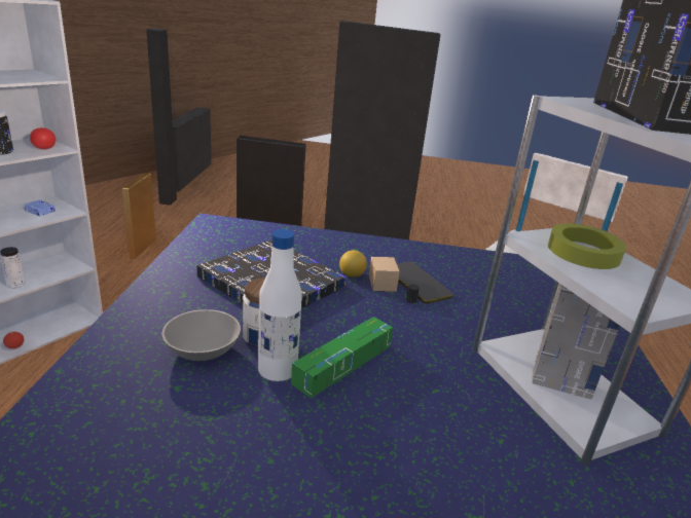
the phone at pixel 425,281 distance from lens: 1115 millimeters
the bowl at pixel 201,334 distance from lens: 891 millimeters
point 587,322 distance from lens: 755 millimeters
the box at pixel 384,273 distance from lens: 1060 millimeters
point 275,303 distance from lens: 751 millimeters
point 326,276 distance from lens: 1059 millimeters
